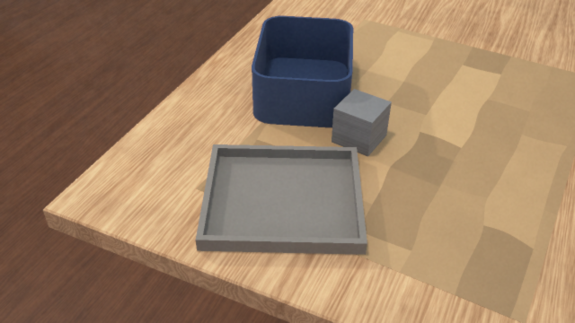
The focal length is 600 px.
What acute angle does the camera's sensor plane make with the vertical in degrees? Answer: 40 degrees
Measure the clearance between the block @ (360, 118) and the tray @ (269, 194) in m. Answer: 0.01m
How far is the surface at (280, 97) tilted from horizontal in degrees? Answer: 90 degrees
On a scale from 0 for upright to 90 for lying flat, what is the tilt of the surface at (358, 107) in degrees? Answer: 90 degrees
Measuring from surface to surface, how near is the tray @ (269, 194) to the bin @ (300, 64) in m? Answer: 0.06m
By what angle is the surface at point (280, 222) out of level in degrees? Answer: 0 degrees
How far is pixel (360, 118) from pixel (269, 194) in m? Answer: 0.13m
